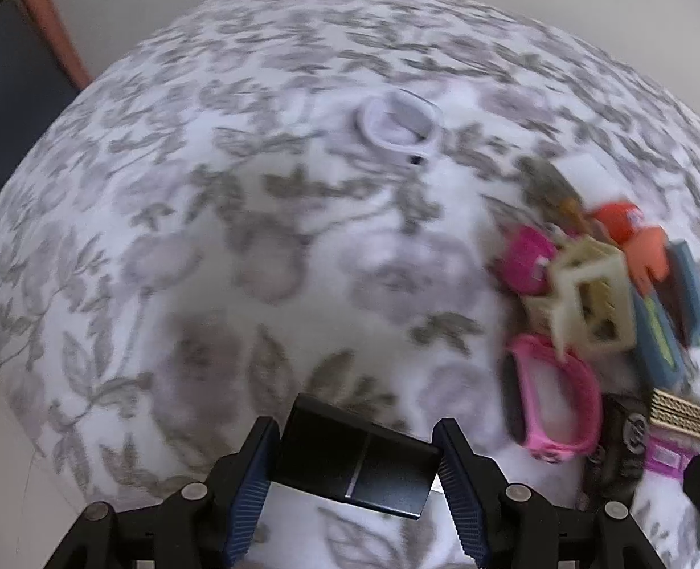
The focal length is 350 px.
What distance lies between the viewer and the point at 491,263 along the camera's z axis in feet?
0.591

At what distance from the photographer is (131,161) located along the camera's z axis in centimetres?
25.0

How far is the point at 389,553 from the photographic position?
0.402 feet

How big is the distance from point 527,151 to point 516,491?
0.226 meters

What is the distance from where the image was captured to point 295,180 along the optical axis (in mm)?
214

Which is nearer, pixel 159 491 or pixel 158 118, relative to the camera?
pixel 159 491

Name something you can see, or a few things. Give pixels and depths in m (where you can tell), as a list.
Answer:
- black box (355, 464): 0.095 m
- flowered bedspread (232, 250): 0.196 m
- pink band (554, 407)

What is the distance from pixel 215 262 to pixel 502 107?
24.2 centimetres

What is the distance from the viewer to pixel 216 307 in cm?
18.1

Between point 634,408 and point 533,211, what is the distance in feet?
0.423

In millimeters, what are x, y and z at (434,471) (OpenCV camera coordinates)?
(27, 58, 96)

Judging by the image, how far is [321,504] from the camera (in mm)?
136

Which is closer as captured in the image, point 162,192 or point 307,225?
point 307,225

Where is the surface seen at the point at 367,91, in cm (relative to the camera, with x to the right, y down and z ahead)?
(1.3, -15.4, 24.8)

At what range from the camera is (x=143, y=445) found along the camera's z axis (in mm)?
151

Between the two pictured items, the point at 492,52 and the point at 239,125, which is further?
the point at 492,52

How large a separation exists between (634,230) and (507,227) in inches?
3.57

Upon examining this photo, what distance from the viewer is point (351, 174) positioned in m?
0.212
